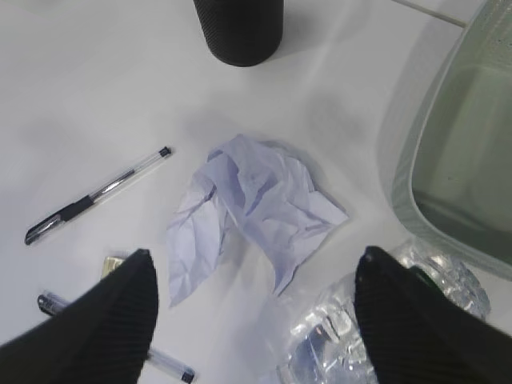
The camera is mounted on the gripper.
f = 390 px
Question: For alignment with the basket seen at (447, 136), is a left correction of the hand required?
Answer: no

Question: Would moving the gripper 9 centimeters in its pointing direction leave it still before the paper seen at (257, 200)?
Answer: yes

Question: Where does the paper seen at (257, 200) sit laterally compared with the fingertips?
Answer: right by 0.6 centimeters

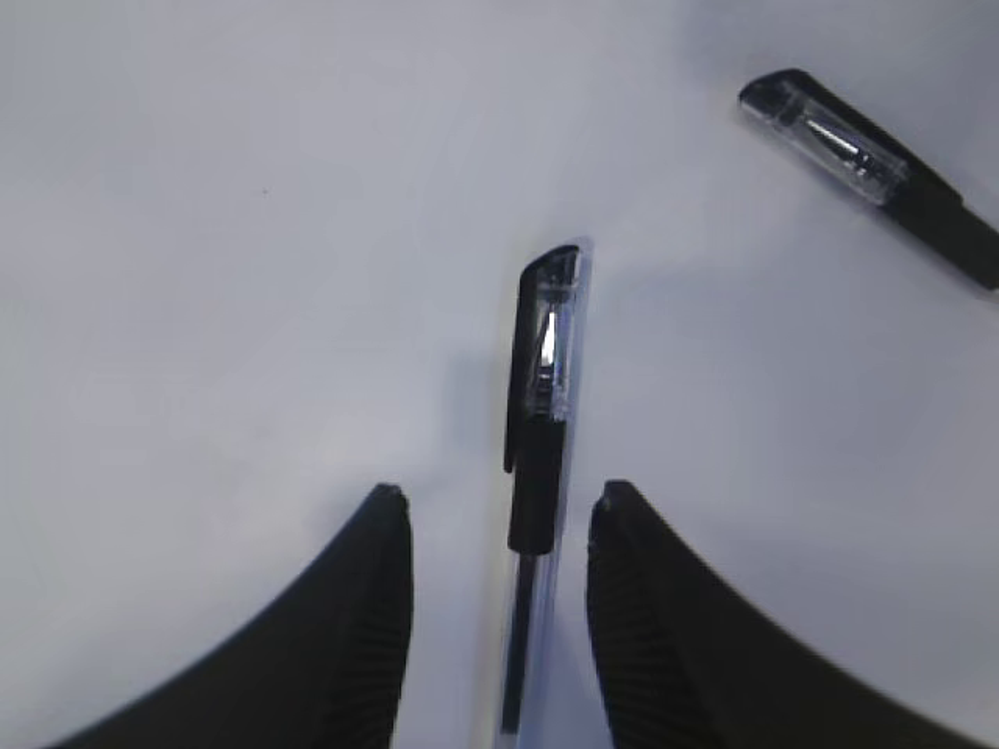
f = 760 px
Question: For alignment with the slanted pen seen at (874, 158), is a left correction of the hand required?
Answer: no

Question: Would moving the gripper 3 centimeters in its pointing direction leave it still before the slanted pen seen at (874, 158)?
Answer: yes

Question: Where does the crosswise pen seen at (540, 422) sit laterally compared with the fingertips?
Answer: right by 1.1 centimeters

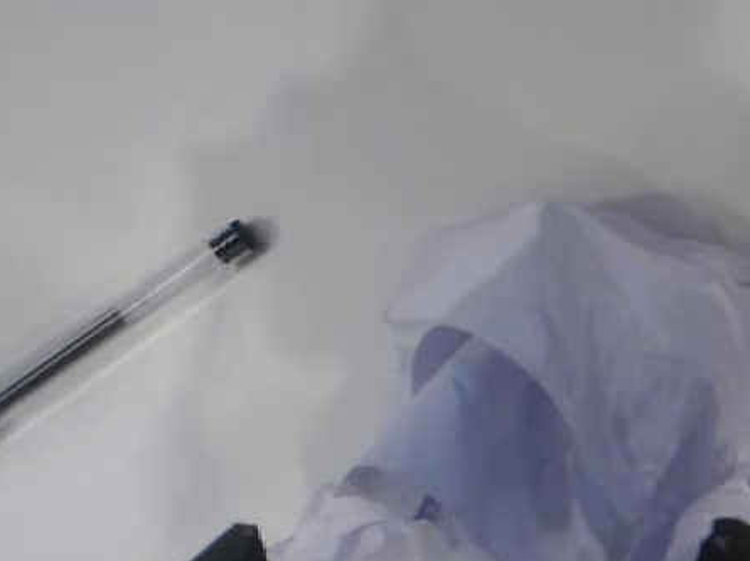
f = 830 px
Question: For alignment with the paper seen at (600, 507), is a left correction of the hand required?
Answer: no

